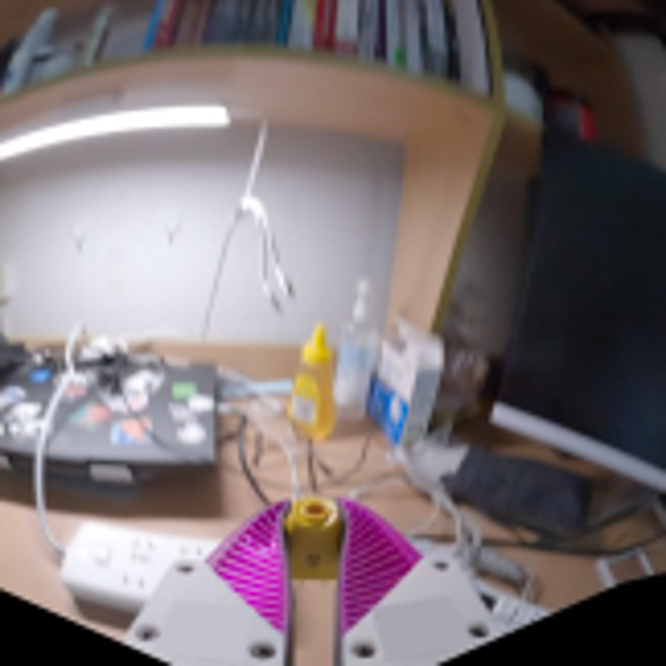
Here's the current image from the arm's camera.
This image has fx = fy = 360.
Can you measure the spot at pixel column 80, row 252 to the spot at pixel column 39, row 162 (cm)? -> Approx. 25.4 cm
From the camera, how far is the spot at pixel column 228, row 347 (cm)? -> Approx. 56.9 cm
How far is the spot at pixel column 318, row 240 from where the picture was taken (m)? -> Approx. 0.723 m
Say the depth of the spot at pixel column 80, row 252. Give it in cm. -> Approx. 60.0 cm
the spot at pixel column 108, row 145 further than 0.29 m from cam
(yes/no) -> Yes
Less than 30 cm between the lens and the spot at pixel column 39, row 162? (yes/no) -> No
